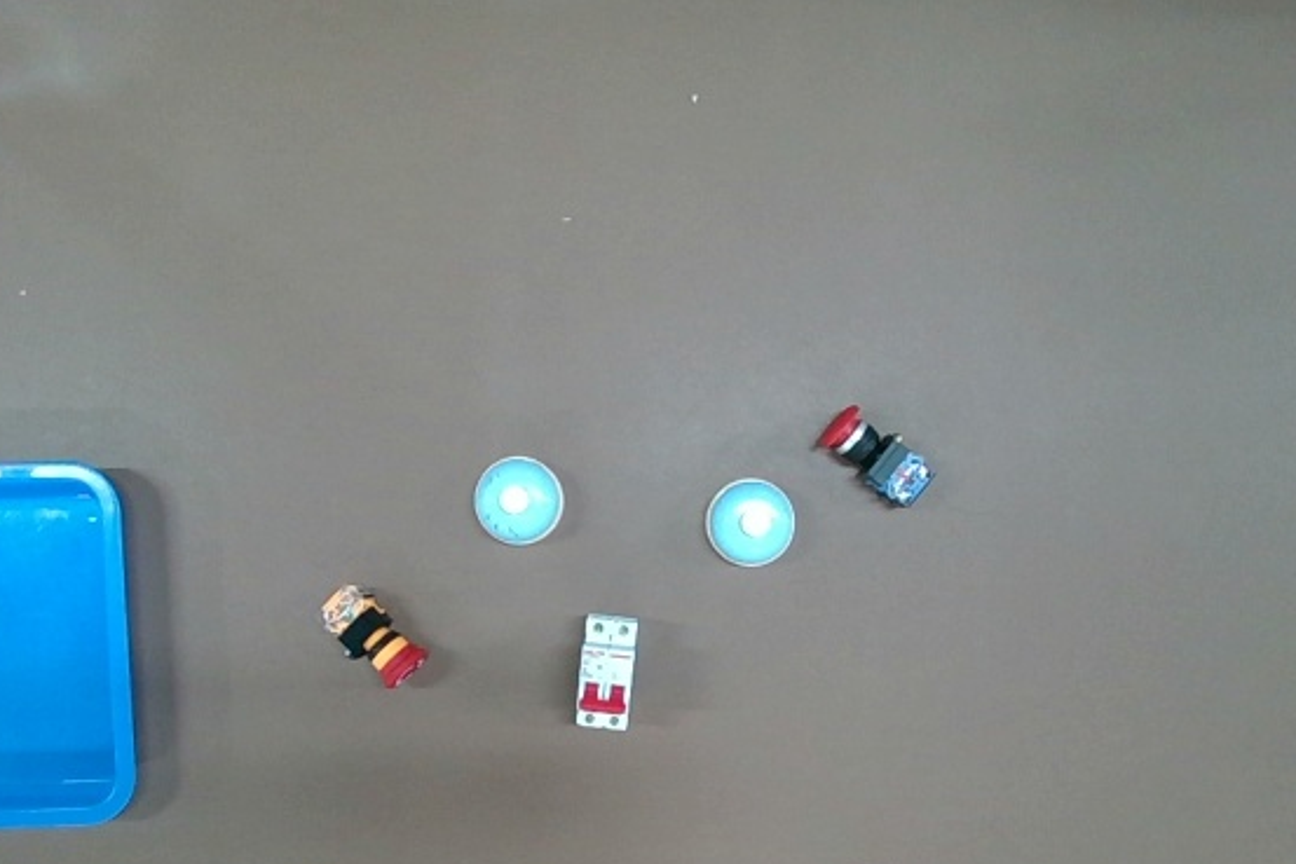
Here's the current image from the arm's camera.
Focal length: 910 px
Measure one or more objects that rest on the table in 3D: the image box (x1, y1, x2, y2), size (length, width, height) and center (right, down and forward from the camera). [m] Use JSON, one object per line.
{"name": "white circuit breaker", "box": [577, 613, 637, 731], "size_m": [0.074, 0.036, 0.067], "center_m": [-0.027, 0.165, 0.622]}
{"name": "light blue round disc", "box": [705, 478, 794, 567], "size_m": [0.058, 0.058, 0.036], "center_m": [0.073, 0.064, 0.646]}
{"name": "light blue round disc", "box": [473, 457, 565, 546], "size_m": [0.058, 0.058, 0.033], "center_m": [-0.091, 0.050, 0.650]}

